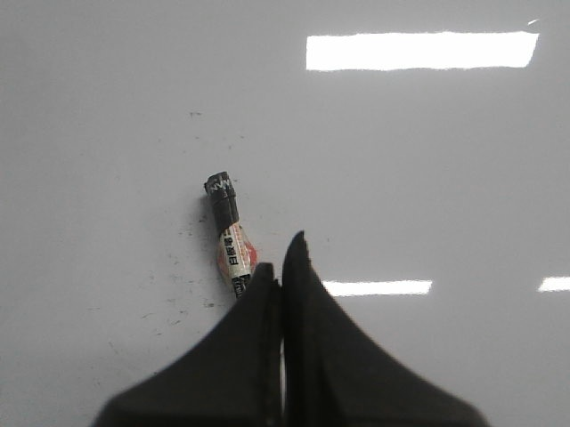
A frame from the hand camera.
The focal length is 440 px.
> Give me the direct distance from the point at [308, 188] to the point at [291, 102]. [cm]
7.8 centimeters
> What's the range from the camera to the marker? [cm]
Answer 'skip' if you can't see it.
32.2 centimeters
